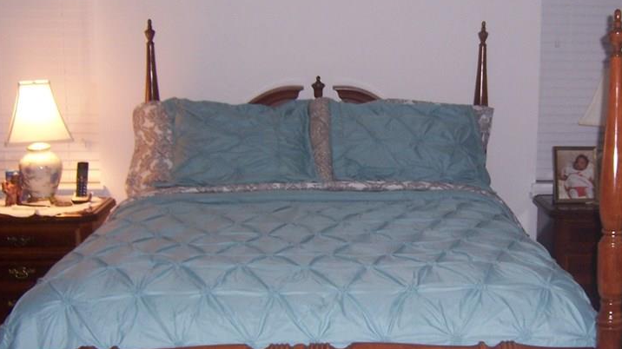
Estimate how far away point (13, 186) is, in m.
3.925
